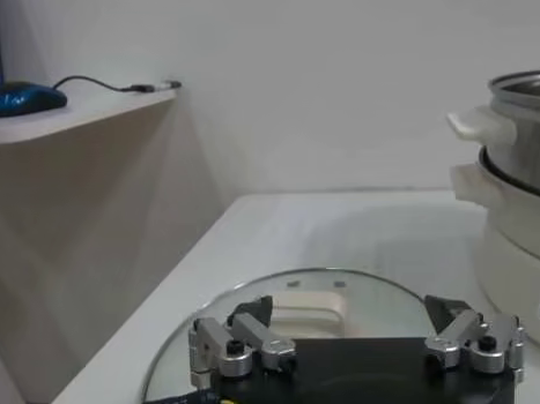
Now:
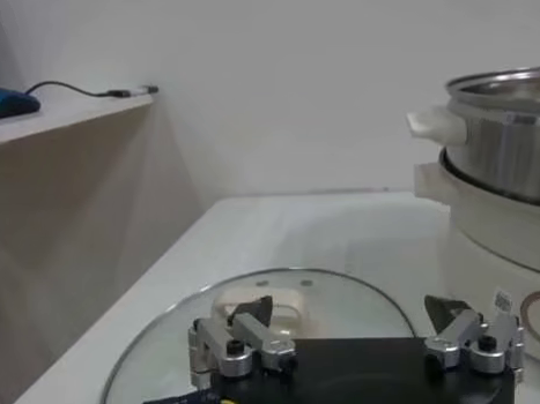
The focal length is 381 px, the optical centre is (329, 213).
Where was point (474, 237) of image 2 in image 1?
[519, 241]
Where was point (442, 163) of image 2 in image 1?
[482, 164]
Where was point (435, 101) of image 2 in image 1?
[463, 99]
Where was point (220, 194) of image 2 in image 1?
[241, 191]
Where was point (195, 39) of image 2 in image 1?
[220, 34]
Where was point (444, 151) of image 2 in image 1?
[484, 151]
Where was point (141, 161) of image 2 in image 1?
[162, 156]
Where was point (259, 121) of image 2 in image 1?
[283, 118]
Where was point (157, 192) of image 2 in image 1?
[178, 187]
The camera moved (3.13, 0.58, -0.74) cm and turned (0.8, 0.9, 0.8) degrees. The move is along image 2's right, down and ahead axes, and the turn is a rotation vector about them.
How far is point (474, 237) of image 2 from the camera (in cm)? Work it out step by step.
Match in image 1: (519, 241)
Lens distortion: small
Without the rotation = (519, 241) rotated by (-0.8, -0.9, -0.8) degrees = (512, 244)
Parallax in x = 512 - 474 = 38 px
Pixels from centre = 512 - 329 = 183 px
Depth = (focal length · move right - pixels from centre · move ahead) / parallax = (381 · 3.13 - 183 · (-0.74)) / 38 = (1192.53 - (-135.42)) / 38 = 1327.95 / 38 = 34.9 cm
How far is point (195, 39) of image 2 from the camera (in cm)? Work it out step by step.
Match in image 1: (220, 34)
Lens distortion: small
Without the rotation = (220, 34) rotated by (-0.8, -0.9, -0.8) degrees = (212, 41)
Parallax in x = 212 - 195 = 17 px
Pixels from centre = 212 - 329 = -117 px
Depth = (focal length · move right - pixels from centre · move ahead) / parallax = (381 · 3.13 - (-117) · (-0.74)) / 17 = (1192.53 - 86.58) / 17 = 1105.95 / 17 = 65.1 cm
